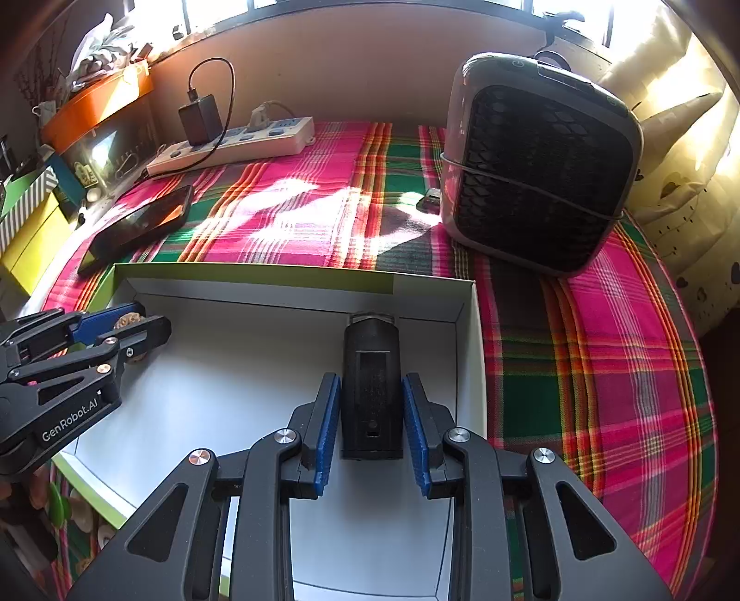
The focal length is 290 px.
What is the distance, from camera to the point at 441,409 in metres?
0.093

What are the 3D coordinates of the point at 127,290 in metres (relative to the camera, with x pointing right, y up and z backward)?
(-0.185, 0.015, -0.161)

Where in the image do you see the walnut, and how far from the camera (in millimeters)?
(127,320), 128 millimeters

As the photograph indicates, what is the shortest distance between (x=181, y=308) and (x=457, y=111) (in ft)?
0.682

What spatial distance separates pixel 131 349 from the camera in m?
0.115

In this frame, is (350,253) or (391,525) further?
(350,253)

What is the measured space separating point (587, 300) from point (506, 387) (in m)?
0.102

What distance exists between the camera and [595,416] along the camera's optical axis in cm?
11.6

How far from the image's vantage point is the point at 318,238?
0.646ft

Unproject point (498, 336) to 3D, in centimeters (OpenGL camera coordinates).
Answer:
(7.4, -1.5, -14.9)

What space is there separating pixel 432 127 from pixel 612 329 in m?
0.340

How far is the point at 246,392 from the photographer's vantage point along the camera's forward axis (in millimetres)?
132

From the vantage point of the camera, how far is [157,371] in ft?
0.452

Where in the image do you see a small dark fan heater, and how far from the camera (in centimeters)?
(541, 171), 11.6 centimeters

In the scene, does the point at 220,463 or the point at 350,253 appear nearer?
the point at 220,463

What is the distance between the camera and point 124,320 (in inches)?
4.95

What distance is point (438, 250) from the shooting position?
0.186 m

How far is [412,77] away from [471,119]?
0.302 m

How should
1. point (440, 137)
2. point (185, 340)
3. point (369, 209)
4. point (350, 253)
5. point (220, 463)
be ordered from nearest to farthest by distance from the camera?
1. point (220, 463)
2. point (185, 340)
3. point (350, 253)
4. point (369, 209)
5. point (440, 137)
